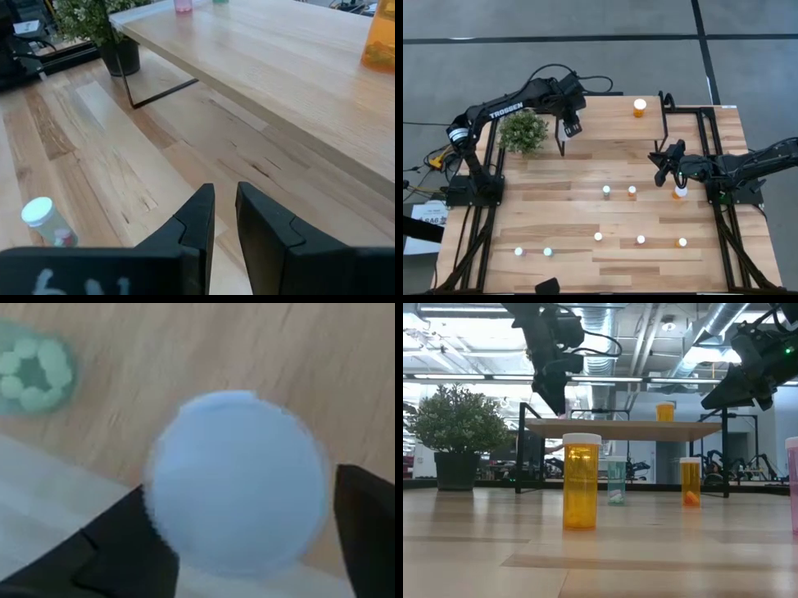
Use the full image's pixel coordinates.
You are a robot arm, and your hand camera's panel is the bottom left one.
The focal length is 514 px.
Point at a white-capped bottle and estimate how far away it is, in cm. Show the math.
Position in the image: (234, 486)
Edges: (197, 567), (278, 406)
Apparent size = √((278 - 197)² + (567 - 406)²) = 180 px
Actual size ≈ 2.5 cm
Distance from the camera = focal length · actual size / apparent size = 514 · 2.5 / 180 = 7.1 cm
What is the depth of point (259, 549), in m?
0.070
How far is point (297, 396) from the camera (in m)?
0.133
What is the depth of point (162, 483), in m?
0.072
